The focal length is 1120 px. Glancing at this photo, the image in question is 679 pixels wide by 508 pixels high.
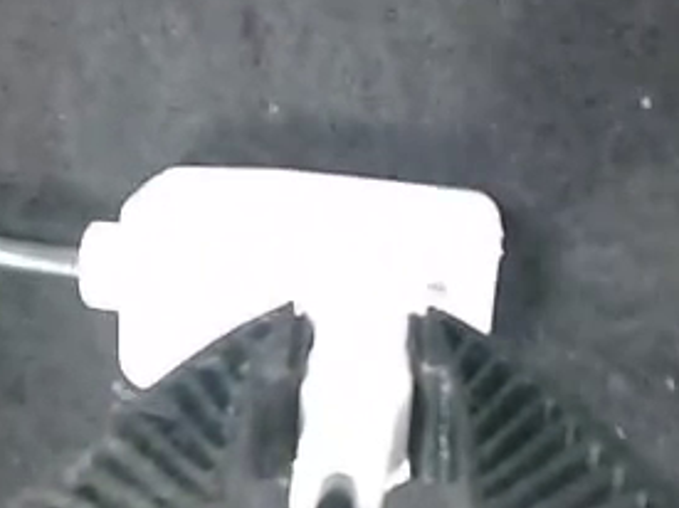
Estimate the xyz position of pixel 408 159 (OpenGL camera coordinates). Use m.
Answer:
(0.009, 0.013, -0.150)

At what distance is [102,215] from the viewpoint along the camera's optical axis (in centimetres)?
16.3

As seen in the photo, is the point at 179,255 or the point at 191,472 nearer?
the point at 191,472

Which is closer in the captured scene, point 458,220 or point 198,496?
point 198,496

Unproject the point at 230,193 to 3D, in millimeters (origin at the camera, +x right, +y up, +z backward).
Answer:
(-14, 8, -148)

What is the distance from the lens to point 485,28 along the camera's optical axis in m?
0.140

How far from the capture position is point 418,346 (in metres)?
0.125

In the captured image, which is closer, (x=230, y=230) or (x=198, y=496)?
(x=198, y=496)

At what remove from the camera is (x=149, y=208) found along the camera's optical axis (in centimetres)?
15.2

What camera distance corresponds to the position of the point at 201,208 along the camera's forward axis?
147mm

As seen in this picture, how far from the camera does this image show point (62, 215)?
0.538 feet

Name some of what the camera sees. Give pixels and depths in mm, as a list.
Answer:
- outlet socket (295, 257): 141 mm
- white plug (356, 437): 122 mm

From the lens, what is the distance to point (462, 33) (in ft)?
0.462

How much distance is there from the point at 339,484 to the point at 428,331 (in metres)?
0.019

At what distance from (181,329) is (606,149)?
6.0 centimetres

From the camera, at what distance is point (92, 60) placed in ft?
0.500

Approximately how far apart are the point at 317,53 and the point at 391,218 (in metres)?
0.024

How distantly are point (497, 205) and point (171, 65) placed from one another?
0.156ft
